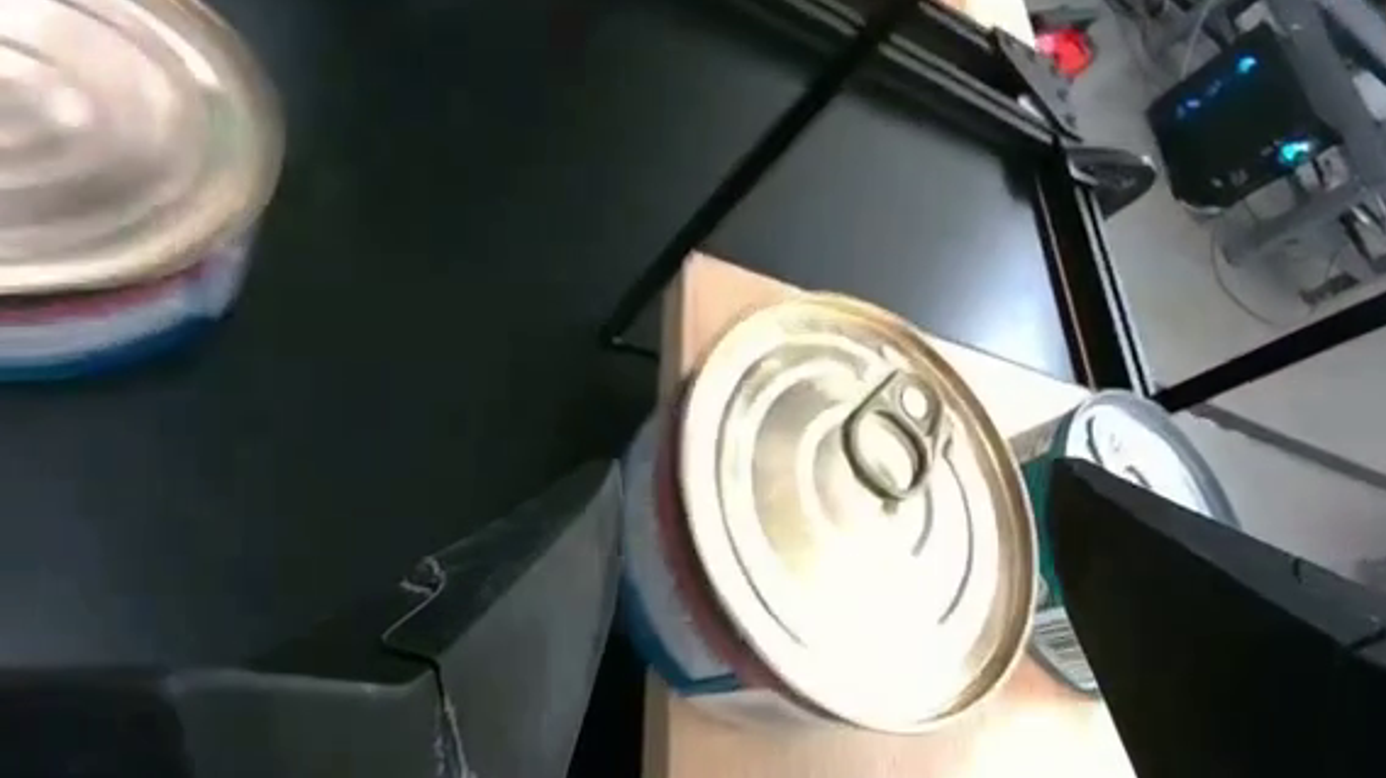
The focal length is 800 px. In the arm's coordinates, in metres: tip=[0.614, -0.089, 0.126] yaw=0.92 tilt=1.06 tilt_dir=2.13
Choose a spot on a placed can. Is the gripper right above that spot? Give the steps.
Placed can: at (830, 518)
Where the gripper would land: (729, 572)
Offset right in the image: about 0.021 m
Offset up in the image: about 0.014 m
Image right, in the arm's axes = (cos(yaw), sin(yaw)) = (cos(0.92), sin(0.92)) = (0.606, 0.796)
Image up, in the arm's axes = (-sin(yaw), cos(yaw)) = (-0.796, 0.606)
Move = offset right * image right + offset up * image up = 0.021 * (0.606, 0.796) + 0.014 * (-0.796, 0.606) = (0.002, 0.025) m
Target = tip + move = (0.614, -0.089) + (0.002, 0.025) = (0.616, -0.064) m
Distance to move = sqrt(0.002^2 + 0.025^2) = 0.025 m
Lined up (within 0.02 m)? 0.025 >= 0.02, so no
